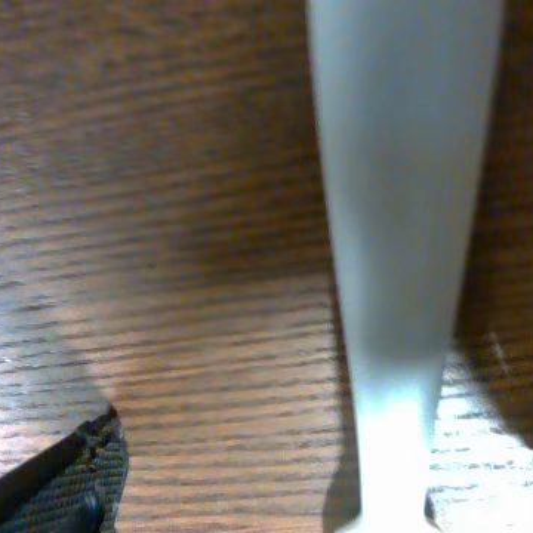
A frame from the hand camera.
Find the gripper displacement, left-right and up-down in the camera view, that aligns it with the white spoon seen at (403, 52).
right: 1.0 cm / up: 7.0 cm
